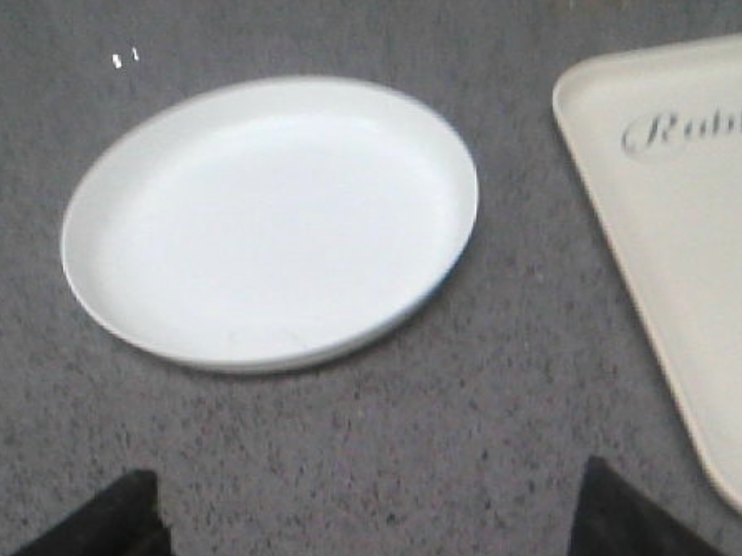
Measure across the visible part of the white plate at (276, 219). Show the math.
True size ≈ 18.1 cm
Opposite edges: (64, 262), (477, 187)
Size in the image = sqrt((477 - 64)^2 + (262 - 187)^2) = 420 px
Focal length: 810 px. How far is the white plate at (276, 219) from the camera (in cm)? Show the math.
Distance = focal length * true size / size in the image = 810 * 18.1 / 420 = 34.9 cm
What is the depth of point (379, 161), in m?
0.398
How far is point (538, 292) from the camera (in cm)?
33.7
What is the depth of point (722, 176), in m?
0.361
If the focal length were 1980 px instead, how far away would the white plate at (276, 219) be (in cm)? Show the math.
Distance = focal length * true size / size in the image = 1980 * 18.1 / 420 = 85.3 cm
